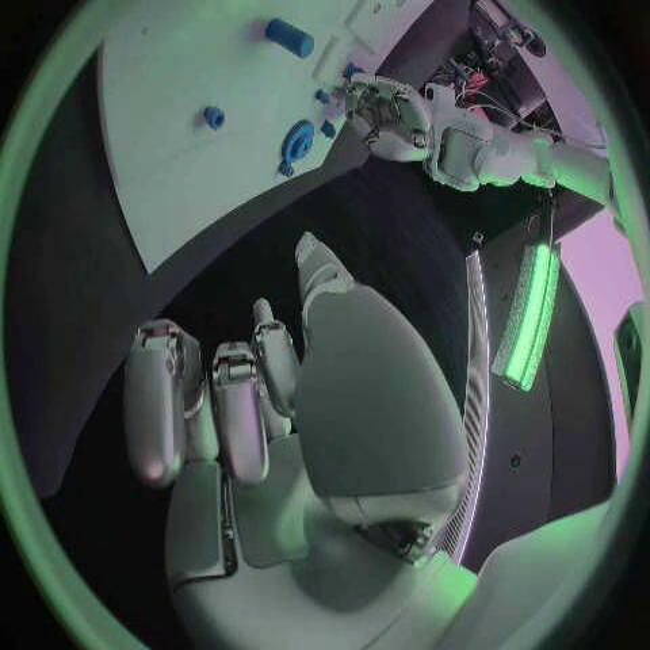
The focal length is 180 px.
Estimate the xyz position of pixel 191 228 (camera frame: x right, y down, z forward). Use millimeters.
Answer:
(-160, -97, 183)

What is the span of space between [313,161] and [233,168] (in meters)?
0.225

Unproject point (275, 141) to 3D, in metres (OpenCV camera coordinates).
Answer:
(-0.060, -0.198, 0.195)

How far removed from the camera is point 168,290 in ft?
0.729

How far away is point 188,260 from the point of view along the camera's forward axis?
0.230 meters

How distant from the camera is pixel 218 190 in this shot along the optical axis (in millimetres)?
180

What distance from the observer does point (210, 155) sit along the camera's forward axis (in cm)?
13.0

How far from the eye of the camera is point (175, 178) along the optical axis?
113 millimetres

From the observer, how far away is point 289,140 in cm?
20.5

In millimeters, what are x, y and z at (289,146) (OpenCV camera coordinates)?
(-44, -204, 213)

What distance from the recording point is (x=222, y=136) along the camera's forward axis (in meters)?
0.124

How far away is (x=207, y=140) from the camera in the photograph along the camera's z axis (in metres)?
0.113

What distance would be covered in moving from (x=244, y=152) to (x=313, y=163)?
0.221m

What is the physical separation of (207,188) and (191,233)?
5.6 cm

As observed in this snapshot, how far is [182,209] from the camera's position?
149 millimetres
